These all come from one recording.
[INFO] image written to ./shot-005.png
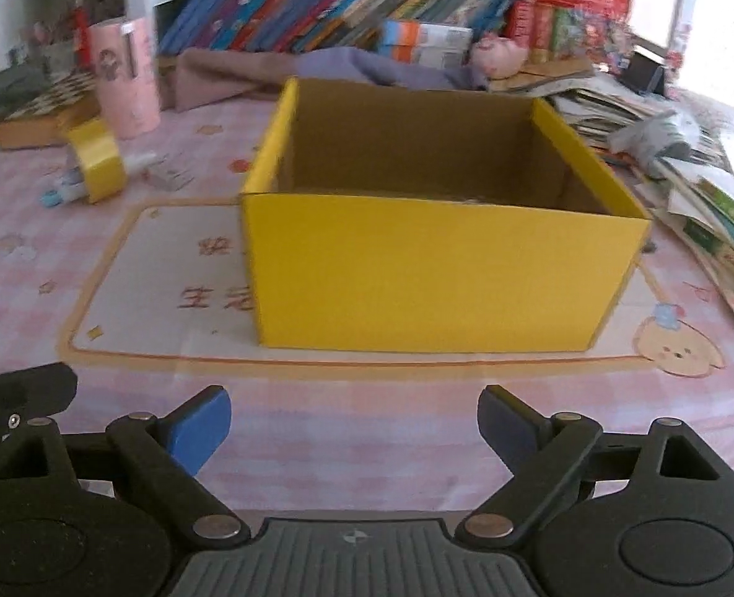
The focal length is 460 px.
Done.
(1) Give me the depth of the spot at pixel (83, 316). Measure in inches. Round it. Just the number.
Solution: 12
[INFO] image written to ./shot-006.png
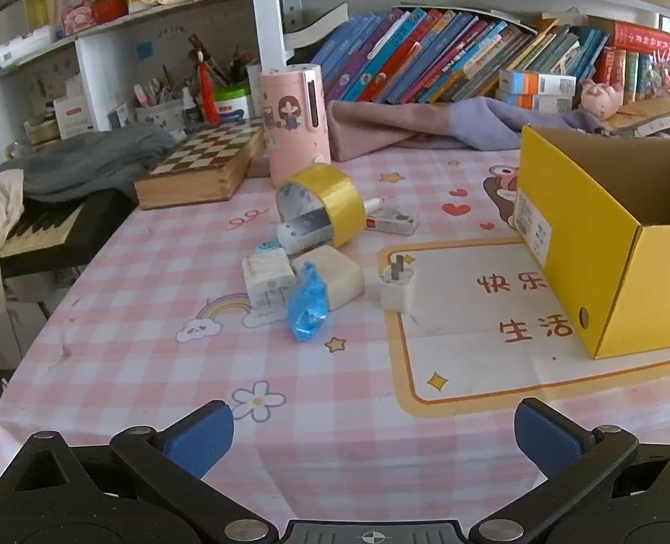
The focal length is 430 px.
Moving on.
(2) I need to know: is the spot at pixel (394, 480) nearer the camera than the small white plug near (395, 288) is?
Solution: Yes.
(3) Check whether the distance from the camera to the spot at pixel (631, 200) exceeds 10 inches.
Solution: Yes.
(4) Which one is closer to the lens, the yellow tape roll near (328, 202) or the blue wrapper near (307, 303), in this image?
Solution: blue wrapper
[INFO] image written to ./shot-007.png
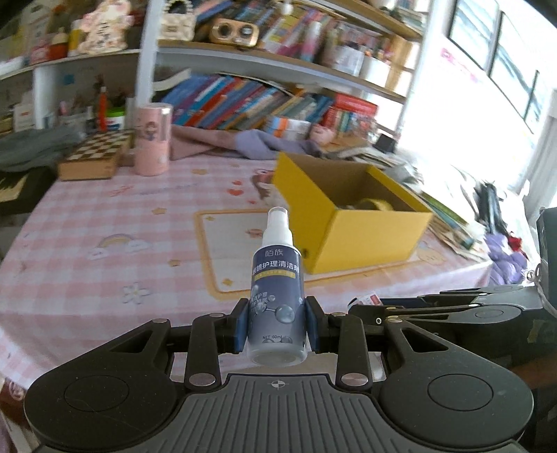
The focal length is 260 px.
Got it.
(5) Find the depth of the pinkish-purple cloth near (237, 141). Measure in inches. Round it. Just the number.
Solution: 28
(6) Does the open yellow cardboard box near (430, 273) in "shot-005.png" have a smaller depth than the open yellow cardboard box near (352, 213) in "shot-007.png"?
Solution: Yes.
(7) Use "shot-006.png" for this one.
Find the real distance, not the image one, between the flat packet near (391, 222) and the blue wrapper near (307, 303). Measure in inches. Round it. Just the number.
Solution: 7
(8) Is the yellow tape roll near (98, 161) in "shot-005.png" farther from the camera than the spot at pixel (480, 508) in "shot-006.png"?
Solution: Yes.
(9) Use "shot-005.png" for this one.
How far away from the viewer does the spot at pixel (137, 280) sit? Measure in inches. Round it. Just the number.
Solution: 14
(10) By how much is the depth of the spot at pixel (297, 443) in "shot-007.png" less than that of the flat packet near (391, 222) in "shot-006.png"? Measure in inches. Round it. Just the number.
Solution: 17
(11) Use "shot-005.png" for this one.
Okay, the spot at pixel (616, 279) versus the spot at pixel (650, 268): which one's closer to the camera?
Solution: spot at pixel (616, 279)
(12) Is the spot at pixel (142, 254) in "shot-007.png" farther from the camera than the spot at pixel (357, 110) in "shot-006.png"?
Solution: No.
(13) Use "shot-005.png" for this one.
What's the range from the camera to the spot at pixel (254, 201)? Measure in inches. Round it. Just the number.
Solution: 9
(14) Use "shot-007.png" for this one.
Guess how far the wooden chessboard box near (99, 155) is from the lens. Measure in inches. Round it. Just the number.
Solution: 19
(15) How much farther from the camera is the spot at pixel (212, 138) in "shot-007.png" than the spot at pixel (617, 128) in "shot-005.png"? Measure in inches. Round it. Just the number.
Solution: 5
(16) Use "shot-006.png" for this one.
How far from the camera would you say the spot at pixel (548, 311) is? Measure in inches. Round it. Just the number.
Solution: 14
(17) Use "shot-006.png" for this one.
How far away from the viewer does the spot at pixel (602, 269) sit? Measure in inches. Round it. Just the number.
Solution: 11
